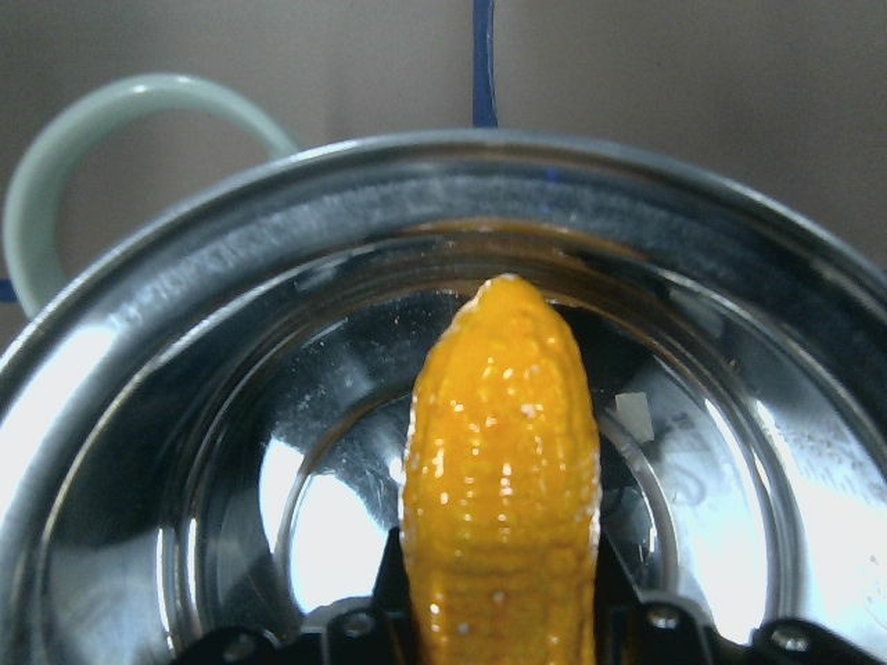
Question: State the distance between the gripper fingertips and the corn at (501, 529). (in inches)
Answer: 2.0in

